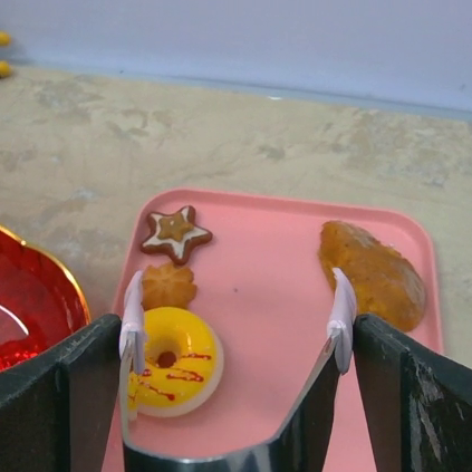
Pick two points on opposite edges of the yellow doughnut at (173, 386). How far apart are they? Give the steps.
Real size ~ 6.5 cm
Edges: (166, 416), (190, 311)
Size in pixels = sqrt((190 - 166)**2 + (416 - 311)**2) = 108 px
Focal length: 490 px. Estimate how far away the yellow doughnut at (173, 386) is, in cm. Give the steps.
Distance = focal length * real size / size in pixels = 490 * 6.5 / 108 = 29.5 cm
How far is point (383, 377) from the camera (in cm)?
12.1
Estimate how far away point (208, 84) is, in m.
0.46
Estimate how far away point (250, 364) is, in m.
0.32
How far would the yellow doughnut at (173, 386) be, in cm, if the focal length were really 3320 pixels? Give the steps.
Distance = focal length * real size / size in pixels = 3320 * 6.5 / 108 = 199.8 cm
